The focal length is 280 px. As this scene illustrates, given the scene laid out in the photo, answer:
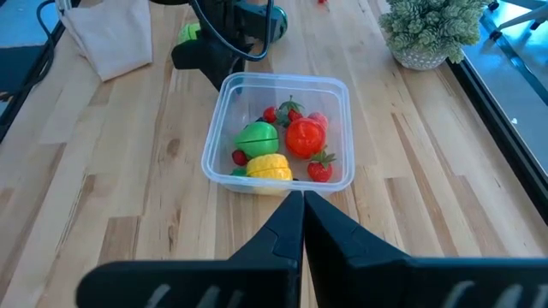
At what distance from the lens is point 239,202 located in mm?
352

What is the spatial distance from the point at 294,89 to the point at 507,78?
1976 millimetres

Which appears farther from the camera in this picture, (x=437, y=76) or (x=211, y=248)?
(x=437, y=76)

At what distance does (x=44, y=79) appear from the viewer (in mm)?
472

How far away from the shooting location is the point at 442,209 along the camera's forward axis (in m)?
0.35

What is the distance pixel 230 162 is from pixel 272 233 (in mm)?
317

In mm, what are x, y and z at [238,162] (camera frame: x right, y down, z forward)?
(-51, 10, 365)

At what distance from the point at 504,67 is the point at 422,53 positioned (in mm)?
1870

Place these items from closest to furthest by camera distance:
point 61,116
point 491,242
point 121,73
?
point 491,242
point 61,116
point 121,73

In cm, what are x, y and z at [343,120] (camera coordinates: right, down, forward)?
(8.6, -4.5, 36.1)

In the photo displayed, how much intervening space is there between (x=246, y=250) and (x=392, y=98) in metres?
0.45

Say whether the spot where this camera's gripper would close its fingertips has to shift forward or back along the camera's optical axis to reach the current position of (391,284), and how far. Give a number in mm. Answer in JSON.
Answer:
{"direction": "back", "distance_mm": 70}

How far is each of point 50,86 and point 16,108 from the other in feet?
0.19

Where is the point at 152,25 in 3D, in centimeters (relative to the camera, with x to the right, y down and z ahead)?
(-25.2, -26.3, 55.9)

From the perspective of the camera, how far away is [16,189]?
35.9 cm

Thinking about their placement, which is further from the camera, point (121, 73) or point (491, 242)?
point (121, 73)

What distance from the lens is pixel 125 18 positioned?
1.811 ft

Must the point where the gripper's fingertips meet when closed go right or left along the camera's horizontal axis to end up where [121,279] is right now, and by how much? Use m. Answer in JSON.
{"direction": "left", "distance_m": 0.031}

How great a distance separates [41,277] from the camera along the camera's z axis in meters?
0.30

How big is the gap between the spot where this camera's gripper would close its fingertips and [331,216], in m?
0.03

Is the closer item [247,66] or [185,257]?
[185,257]

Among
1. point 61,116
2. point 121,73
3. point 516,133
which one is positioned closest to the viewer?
point 516,133

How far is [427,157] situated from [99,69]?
0.54 metres

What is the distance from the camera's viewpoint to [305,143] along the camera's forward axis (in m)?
0.36

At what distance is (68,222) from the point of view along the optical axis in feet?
1.10

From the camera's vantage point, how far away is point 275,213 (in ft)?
0.28

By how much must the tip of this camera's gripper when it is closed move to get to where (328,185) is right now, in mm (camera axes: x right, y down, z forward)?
(46, 15, 196)
